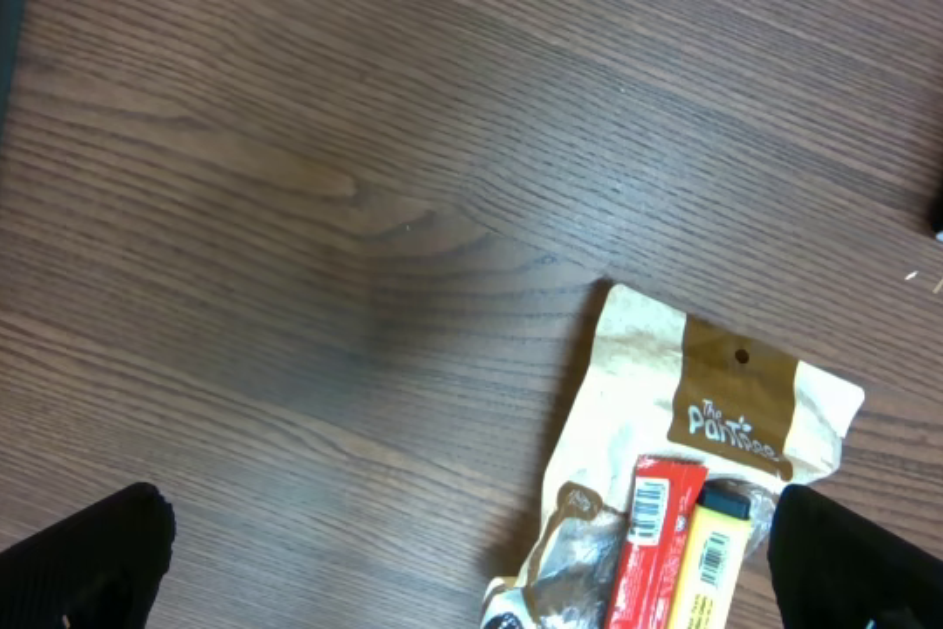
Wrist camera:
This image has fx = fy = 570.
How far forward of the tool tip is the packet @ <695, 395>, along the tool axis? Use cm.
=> 15.0
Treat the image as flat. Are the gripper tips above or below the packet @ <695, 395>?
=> Below.
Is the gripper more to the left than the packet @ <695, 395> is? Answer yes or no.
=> Yes.
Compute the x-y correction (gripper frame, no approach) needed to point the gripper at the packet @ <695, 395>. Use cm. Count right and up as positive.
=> (11.0, -7.7)
